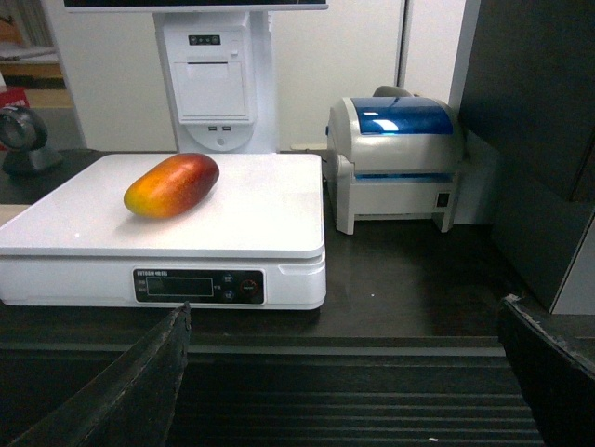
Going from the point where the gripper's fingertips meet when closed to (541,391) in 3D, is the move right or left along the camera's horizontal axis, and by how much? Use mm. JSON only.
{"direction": "right", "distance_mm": 42}

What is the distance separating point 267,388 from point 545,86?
0.394 metres

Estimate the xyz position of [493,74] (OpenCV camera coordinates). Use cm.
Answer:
(20.6, -17.3, 41.4)

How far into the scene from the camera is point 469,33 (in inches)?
18.43

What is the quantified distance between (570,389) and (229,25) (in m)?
0.604

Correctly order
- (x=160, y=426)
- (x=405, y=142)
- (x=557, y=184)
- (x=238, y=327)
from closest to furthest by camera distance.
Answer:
(x=160, y=426), (x=557, y=184), (x=238, y=327), (x=405, y=142)

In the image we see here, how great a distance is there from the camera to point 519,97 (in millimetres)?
350

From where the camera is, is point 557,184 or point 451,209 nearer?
point 557,184

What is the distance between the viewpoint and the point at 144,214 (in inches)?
15.41

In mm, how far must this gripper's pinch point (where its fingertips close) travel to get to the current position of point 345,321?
318

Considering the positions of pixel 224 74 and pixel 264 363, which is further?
pixel 224 74

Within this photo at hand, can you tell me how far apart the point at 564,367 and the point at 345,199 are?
1.516 feet

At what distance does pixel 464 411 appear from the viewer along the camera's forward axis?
16.76 inches

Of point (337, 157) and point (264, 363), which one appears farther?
point (337, 157)

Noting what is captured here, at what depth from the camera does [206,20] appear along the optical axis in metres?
0.549

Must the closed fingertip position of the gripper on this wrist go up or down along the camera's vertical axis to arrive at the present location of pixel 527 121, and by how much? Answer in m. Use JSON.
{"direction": "up", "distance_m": 0.122}

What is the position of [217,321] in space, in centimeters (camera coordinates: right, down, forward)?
(-9.4, 9.6, 40.0)

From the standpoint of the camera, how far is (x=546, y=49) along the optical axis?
31.1cm

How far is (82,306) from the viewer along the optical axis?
0.417m

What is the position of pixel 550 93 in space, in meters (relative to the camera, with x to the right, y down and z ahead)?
(0.198, -0.112, 0.305)

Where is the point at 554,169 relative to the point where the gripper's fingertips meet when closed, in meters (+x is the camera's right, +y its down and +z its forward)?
(0.192, -0.074, 0.203)

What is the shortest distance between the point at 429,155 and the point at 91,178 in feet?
1.526

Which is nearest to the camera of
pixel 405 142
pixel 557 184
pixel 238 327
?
pixel 557 184

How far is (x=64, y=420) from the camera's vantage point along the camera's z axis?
0.064 metres

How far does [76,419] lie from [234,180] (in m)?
0.467

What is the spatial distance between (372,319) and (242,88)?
1.337ft

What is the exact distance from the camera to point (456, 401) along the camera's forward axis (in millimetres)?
421
